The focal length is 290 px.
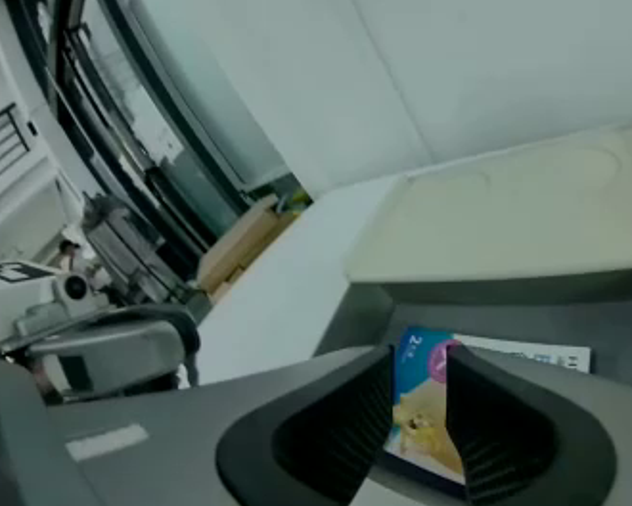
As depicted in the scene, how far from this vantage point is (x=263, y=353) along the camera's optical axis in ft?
1.27

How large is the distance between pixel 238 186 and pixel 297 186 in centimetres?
38.0

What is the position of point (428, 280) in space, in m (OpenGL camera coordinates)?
(0.075, -0.021, -0.189)

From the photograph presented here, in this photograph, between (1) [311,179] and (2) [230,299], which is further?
(1) [311,179]

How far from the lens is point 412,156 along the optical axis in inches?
22.02

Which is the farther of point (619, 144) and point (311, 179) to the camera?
point (311, 179)

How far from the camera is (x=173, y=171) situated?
6.524 feet

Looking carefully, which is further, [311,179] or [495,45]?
[311,179]

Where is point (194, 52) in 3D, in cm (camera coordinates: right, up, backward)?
(-61.9, 86.9, -117.9)

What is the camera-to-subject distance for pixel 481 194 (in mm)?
201

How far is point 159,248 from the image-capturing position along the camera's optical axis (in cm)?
317.4

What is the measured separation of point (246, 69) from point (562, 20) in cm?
66.8

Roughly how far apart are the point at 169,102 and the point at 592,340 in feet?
5.96

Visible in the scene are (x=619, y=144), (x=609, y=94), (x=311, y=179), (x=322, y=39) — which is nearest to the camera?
(x=619, y=144)

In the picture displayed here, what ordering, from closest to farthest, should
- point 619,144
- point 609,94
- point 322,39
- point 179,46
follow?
1. point 619,144
2. point 609,94
3. point 322,39
4. point 179,46

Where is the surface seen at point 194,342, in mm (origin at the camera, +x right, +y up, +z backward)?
(-67, -48, -162)

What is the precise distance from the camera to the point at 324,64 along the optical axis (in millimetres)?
524

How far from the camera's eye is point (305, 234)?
618 millimetres

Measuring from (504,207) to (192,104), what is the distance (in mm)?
1679

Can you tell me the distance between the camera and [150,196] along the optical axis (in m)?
2.63

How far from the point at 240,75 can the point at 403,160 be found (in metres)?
0.45

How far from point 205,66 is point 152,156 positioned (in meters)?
1.06

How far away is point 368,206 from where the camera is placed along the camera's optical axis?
1.764ft
